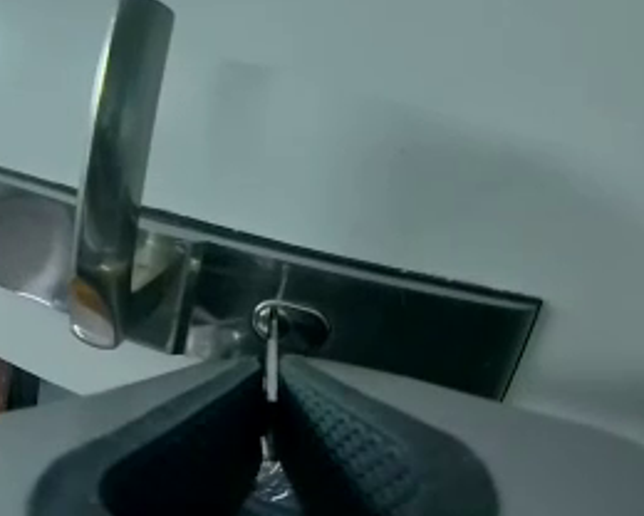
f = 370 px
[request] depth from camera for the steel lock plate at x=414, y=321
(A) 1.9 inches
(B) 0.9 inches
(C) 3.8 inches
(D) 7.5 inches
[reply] D
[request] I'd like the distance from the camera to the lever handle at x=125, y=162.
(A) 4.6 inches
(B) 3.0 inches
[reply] A
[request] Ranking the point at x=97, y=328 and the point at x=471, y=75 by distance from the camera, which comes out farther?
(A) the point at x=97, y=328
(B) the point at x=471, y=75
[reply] B
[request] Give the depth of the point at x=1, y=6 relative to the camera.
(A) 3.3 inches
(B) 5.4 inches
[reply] B
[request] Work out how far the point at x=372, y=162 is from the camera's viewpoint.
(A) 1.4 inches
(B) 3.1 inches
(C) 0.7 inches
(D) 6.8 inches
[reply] D
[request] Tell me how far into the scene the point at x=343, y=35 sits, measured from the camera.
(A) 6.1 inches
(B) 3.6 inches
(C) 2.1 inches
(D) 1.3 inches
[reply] A
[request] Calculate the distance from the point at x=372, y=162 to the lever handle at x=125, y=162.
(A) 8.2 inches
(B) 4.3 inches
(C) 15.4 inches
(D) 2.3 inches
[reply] B
